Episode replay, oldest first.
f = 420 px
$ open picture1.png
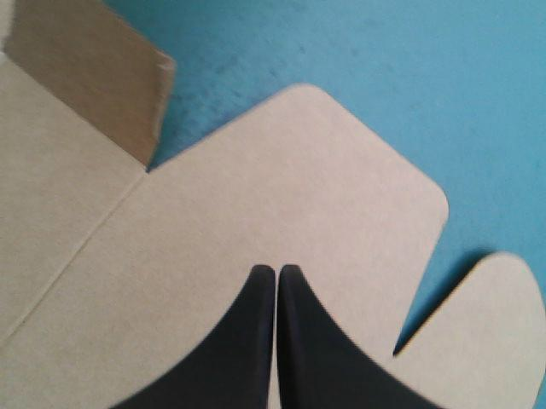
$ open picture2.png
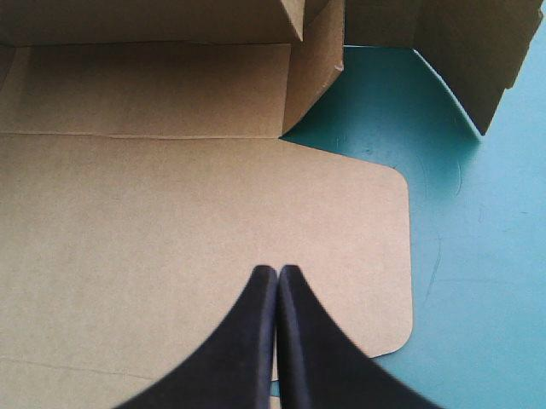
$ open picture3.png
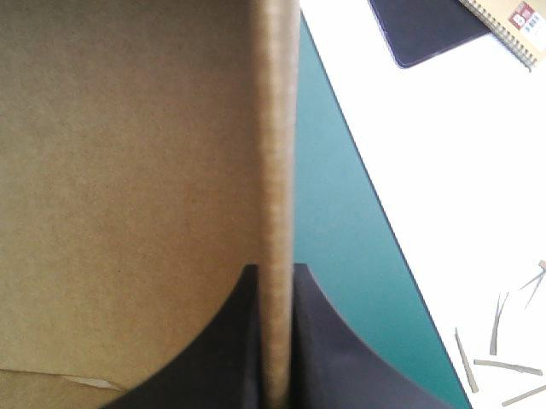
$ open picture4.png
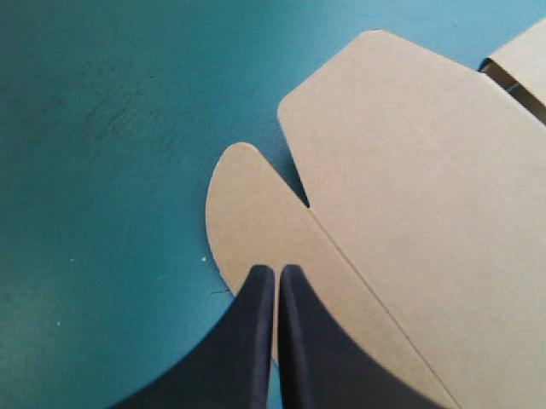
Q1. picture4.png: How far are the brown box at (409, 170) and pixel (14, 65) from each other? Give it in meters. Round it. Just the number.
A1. 0.46

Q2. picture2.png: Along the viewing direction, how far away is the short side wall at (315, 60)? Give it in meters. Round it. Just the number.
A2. 0.30

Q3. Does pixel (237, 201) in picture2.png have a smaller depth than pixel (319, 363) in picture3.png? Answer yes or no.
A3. no

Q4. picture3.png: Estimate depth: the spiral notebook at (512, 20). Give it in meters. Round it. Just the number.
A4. 0.35

